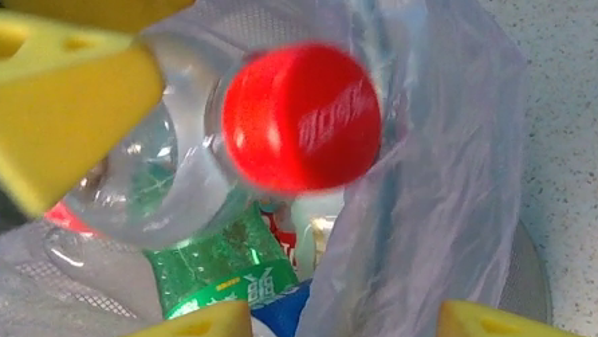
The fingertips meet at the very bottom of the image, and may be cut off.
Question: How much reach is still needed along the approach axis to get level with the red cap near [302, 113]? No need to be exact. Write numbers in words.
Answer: Twenty millimetres.

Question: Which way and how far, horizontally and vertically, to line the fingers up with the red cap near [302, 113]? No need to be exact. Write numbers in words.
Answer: Eight millimetres left, then thirty-two millimetres up.

